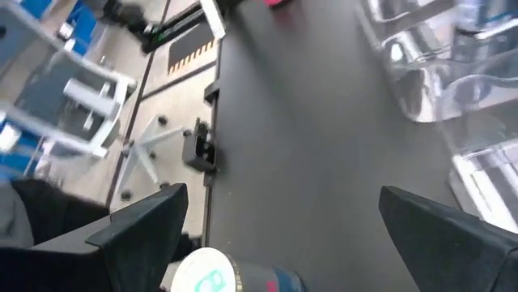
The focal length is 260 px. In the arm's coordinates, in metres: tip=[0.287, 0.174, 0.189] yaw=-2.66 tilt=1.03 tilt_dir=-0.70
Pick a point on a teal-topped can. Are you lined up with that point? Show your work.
Teal-topped can: pixel (209, 279)
Going straight down, the gripper lands at: (380, 258)
Offset right in the image ~ -0.089 m
Offset up in the image ~ -0.023 m
Image right, in the arm's axes = (cos(yaw), sin(yaw)) = (cos(-2.66), sin(-2.66)) = (-0.886, -0.463)
Image up, in the arm's axes = (-sin(yaw), cos(yaw)) = (0.463, -0.886)
Move = offset right * image right + offset up * image up = -0.089 * (-0.886, -0.463) + (-0.023) * (0.463, -0.886) = (0.068, 0.062) m
Target = tip + move = (0.287, 0.174) + (0.068, 0.062) = (0.355, 0.236) m
Distance to move = sqrt(0.068**2 + 0.062**2) = 0.092 m
Lined up (within 0.02 m)? 0.092 >= 0.02, so no
